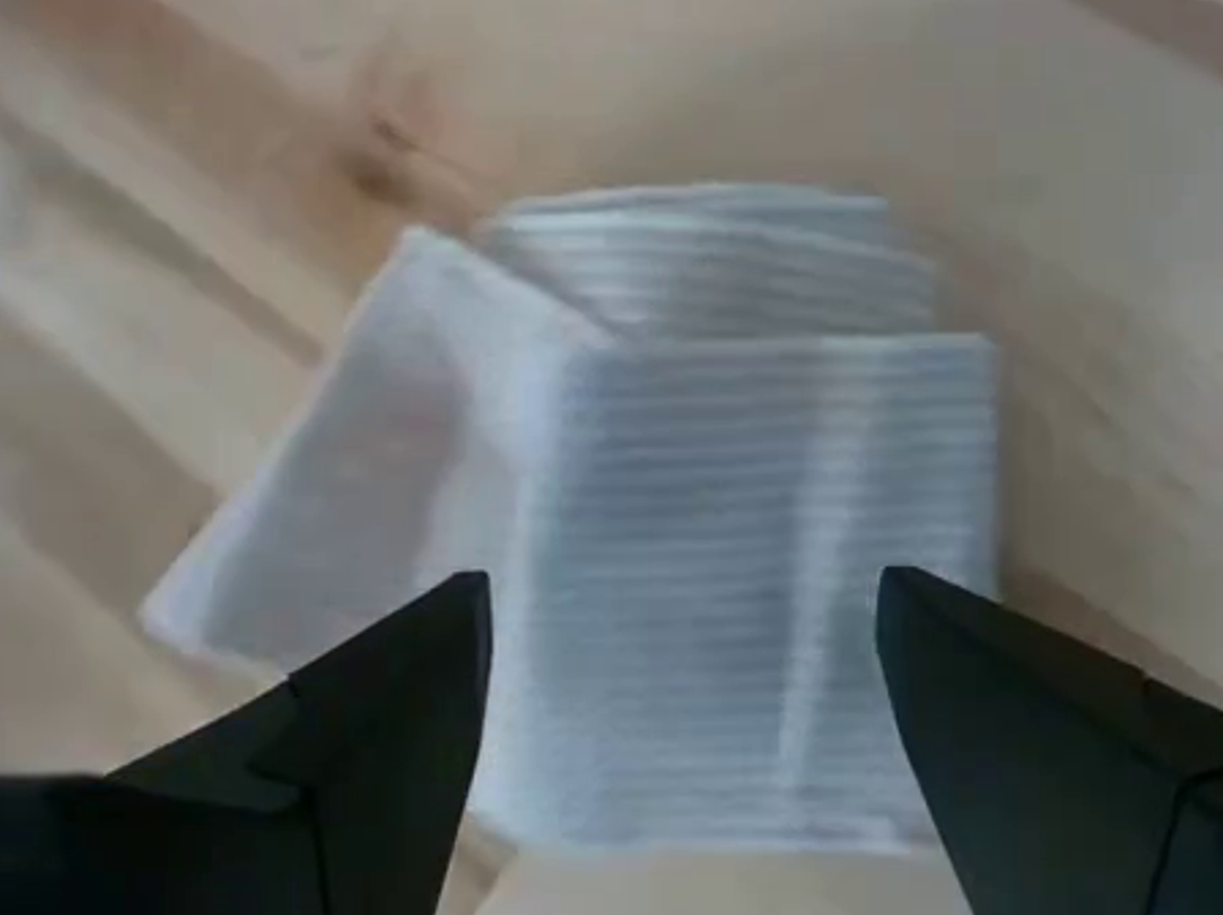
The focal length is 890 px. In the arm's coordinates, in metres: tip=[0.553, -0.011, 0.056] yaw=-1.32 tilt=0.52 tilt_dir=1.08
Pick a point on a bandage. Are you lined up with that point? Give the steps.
Bandage: pixel (671, 502)
Spot straight below the gripper: (717, 594)
Offset right in the image ≈ -0.005 m
Offset up in the image ≈ 0.013 m
Image right, in the arm's axes = (cos(yaw), sin(yaw)) = (cos(-1.32), sin(-1.32)) = (0.248, -0.969)
Image up, in the arm's axes = (-sin(yaw), cos(yaw)) = (0.969, 0.248)
Move = offset right * image right + offset up * image up = -0.005 * (0.248, -0.969) + 0.013 * (0.969, 0.248) = (0.011, 0.008) m
Goal = tip + move = (0.553, -0.011) + (0.011, 0.008) = (0.564, -0.003) m
Distance to move = sqrt(0.011^2 + 0.008^2) = 0.014 m
Lined up (within 0.02 m)? 0.014 < 0.02, so yes
